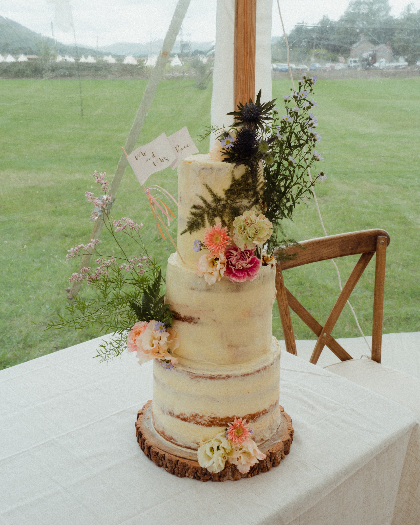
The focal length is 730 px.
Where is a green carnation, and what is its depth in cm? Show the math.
Position in the image: (251, 230)
Endpoints: (233, 238), (270, 222)
Size in pixels = sqrt((270 - 233)^2 + (238 - 222)^2) = 40 px
Real size ≈ 6.4 cm
Distance = focal length * real size / size in pixels = 730 * 6.4 / 40 = 116.8 cm
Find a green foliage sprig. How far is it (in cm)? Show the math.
Position in the image: (274, 158)
Endpoints: (229, 226), (309, 76)
Size in pixels = sqrt((309 - 229)^2 + (226 - 76)^2) = 170 px
Real size ≈ 28.2 cm
Distance = focal length * real size / size in pixels = 730 * 28.2 / 170 = 121.1 cm
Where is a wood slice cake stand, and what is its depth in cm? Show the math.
Position in the image: (189, 458)
Endpoints: (140, 447), (286, 453)
Size in pixels = sqrt((286 - 140)^2 + (453 - 447)^2) = 146 px
Real size ≈ 25.0 cm
Distance = focal length * real size / size in pixels = 730 * 25.0 / 146 = 125.0 cm
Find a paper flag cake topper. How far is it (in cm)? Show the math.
Position in the image: (161, 154)
Endpoints: (132, 168), (191, 138)
Size in pixels = sqrt((191 - 132)^2 + (168 - 138)^2) = 66 px
Real size ≈ 10.7 cm
Distance = focal length * real size / size in pixels = 730 * 10.7 / 66 = 118.3 cm
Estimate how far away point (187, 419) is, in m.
1.247
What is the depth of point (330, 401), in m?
1.410
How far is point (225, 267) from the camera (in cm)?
117.2
